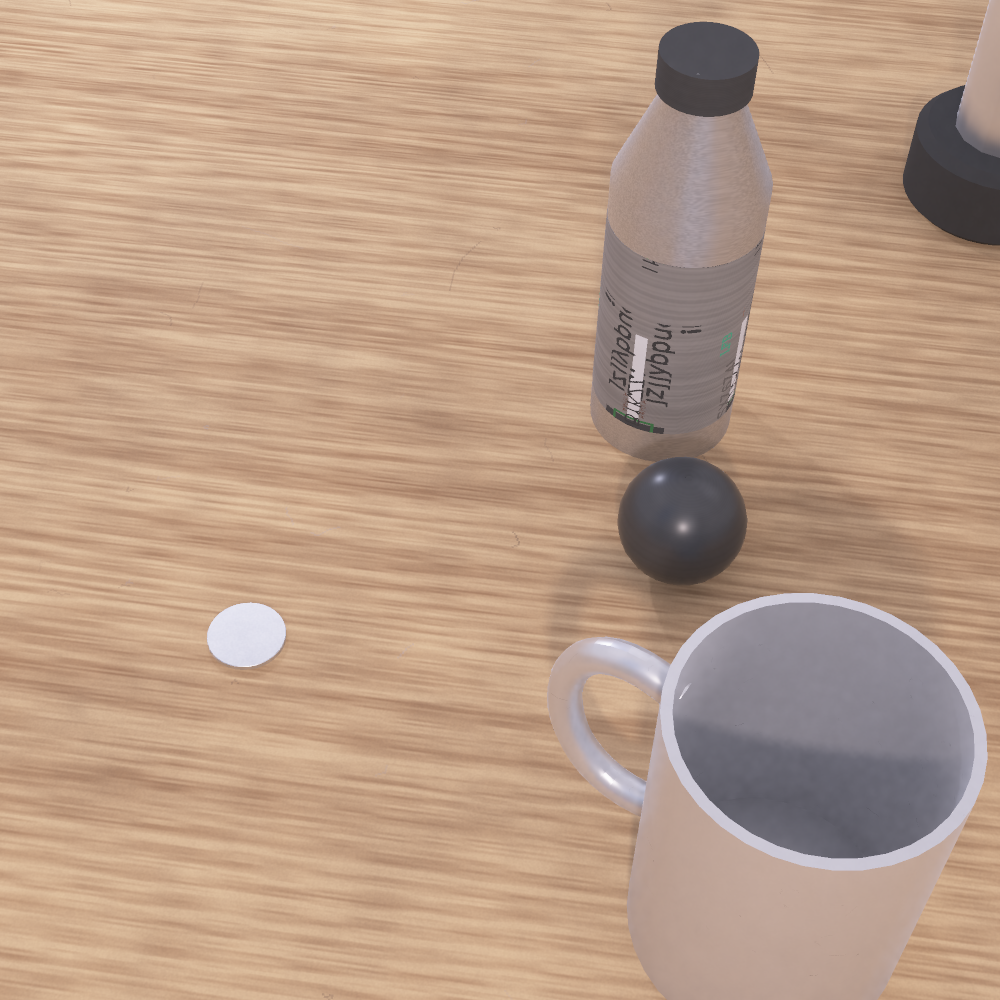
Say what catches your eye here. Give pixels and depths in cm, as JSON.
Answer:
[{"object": "mug", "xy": [799, 772], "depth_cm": 46.8}, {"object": "bottle", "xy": [682, 250], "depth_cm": 50.1}]

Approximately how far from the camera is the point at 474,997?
44.5 cm

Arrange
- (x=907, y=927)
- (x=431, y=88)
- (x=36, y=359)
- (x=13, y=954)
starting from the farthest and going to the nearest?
(x=431, y=88)
(x=36, y=359)
(x=13, y=954)
(x=907, y=927)

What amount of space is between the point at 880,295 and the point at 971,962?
0.281 meters

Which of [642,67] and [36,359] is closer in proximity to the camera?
[36,359]

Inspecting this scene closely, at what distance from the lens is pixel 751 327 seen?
623mm

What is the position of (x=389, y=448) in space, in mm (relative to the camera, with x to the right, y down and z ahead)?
(-40, -19, 578)

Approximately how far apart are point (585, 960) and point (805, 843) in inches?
2.96

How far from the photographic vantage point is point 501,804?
484mm

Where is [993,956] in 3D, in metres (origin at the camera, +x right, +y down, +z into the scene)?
(0.141, 0.130, 0.456)

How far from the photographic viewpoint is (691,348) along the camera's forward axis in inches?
20.98

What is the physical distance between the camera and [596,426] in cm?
58.6

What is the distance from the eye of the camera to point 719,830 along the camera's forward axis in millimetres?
367

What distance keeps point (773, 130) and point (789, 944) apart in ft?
1.377

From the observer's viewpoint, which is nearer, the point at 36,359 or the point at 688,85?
the point at 688,85

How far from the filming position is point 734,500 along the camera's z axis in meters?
0.517

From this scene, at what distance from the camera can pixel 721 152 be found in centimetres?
48.4

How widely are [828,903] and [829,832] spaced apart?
0.107 m
